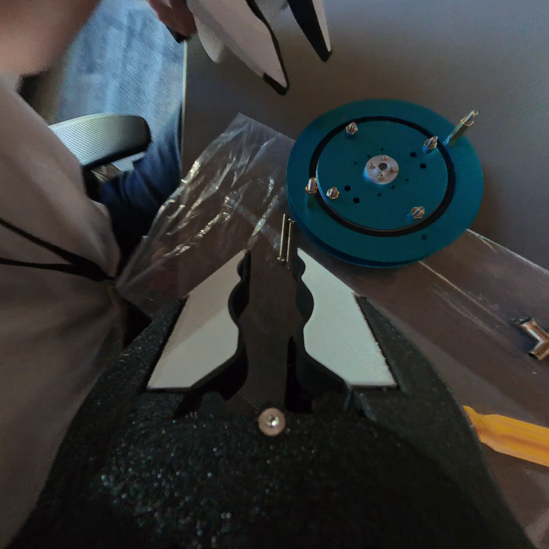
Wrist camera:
measured depth of point (46, 108): 49.3 in
which farther the disc located at (383, 202) or point (31, 467): Point (31, 467)
sensor-to-point (119, 95) distance: 48.9 in
front-most of point (531, 215), point (87, 264): Point (531, 215)
depth at point (69, 55): 53.2 in
sensor-to-point (401, 115) distance: 6.1 in
